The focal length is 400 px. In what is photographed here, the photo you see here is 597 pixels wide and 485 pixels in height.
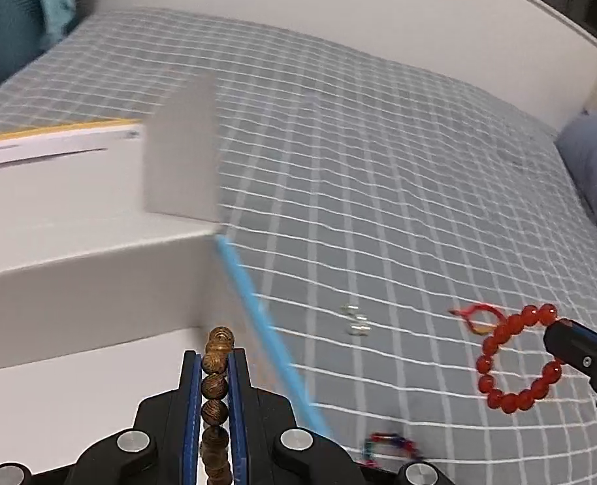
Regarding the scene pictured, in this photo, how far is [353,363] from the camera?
1.241 ft

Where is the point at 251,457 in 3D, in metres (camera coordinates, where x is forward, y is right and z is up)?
(0.070, -0.008, -0.042)

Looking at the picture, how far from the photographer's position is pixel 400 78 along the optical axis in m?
1.03

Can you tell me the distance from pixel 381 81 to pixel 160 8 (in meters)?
0.66

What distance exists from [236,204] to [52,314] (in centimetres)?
30.5

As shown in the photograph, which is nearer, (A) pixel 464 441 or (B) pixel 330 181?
(A) pixel 464 441

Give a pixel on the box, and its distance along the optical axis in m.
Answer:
[32,363], 0.275 m

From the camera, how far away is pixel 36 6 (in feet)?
2.29

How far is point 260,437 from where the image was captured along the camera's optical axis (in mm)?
76

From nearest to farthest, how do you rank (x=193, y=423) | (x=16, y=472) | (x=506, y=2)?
(x=16, y=472) → (x=193, y=423) → (x=506, y=2)

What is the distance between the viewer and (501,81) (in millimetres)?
1116

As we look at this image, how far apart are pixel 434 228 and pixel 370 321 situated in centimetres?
25.7

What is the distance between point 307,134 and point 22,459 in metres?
0.67

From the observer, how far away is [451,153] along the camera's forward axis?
861mm

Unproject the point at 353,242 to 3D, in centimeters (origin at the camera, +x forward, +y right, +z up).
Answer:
(52.2, 7.2, 0.0)

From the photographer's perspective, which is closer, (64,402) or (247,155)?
(64,402)

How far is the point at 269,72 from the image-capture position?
88.1 centimetres

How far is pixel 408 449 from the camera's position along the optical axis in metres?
0.33
